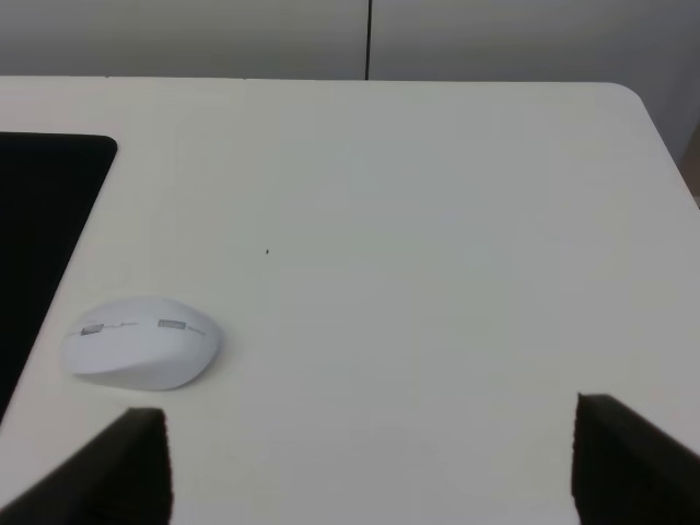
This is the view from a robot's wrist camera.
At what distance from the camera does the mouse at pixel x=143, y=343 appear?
around 384 millimetres
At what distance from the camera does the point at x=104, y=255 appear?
around 497 millimetres
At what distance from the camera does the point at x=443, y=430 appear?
around 395 millimetres
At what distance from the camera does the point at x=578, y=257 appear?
around 495 millimetres
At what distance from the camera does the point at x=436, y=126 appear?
around 611 millimetres
